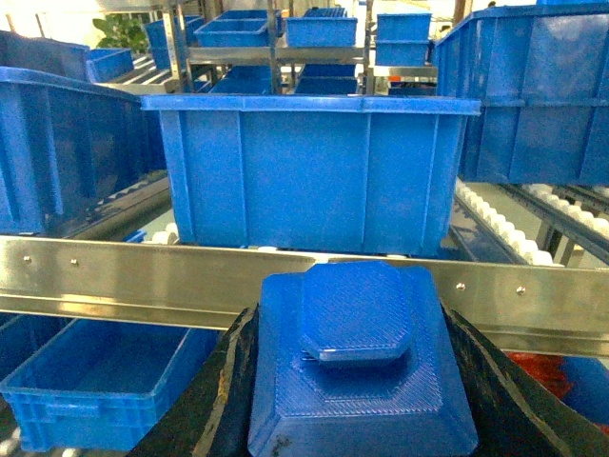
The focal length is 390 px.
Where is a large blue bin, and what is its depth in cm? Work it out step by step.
Location: (74, 145)
Edges: (78, 82), (78, 217)
Size in pixels = 217 - 82 = 135 px
Physical size ~ 17.2 cm
Distance = focal length * physical size / size in pixels = 390 * 17.2 / 135 = 49.7 cm
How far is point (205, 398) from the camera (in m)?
0.063
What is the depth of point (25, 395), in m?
0.748
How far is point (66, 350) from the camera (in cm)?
90.5
